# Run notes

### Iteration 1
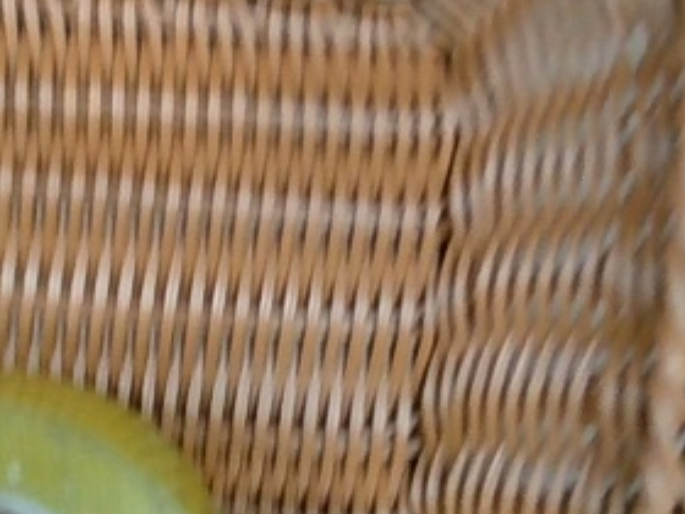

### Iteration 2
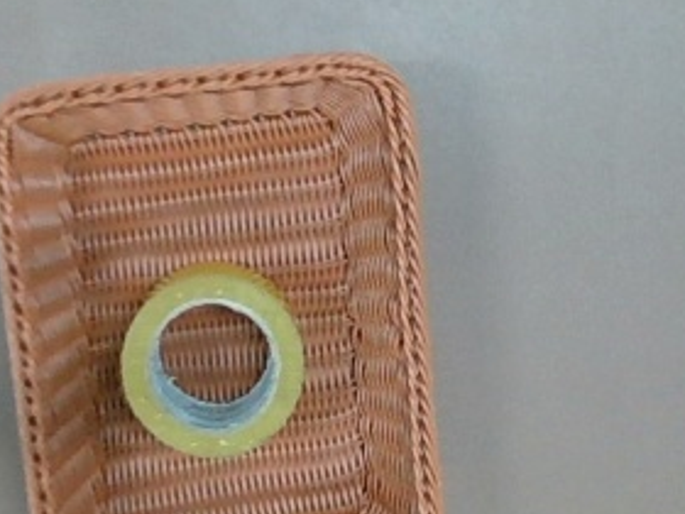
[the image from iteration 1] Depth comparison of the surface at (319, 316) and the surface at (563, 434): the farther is the surface at (319, 316).
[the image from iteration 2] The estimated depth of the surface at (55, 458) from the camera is 57 centimetres.
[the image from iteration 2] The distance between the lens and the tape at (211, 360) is 61 centimetres.
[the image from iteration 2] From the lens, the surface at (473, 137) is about 61 centimetres away.
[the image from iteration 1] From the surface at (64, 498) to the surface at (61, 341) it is 6 centimetres.
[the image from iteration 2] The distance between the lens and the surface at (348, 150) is 59 centimetres.
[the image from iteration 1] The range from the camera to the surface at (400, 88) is 22 centimetres.
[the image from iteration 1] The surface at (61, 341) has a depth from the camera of 21 centimetres.
